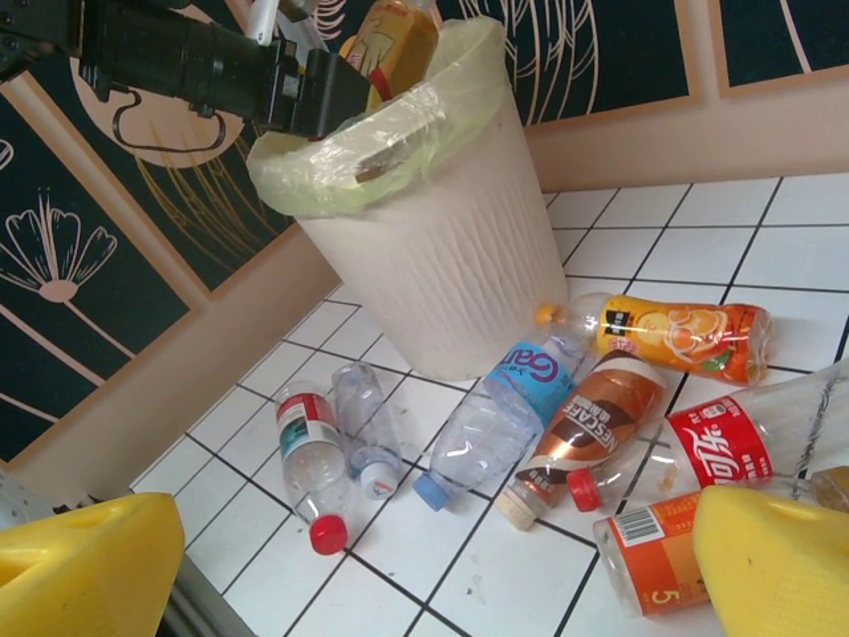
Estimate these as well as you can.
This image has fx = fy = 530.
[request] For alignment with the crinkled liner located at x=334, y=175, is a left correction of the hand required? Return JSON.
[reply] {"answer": true}
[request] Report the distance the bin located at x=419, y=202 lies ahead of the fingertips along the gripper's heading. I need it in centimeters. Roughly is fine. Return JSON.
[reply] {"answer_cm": 37}
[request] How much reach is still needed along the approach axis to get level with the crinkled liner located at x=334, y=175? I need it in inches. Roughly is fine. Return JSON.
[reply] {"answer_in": 14}
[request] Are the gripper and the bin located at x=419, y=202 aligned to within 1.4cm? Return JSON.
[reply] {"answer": false}
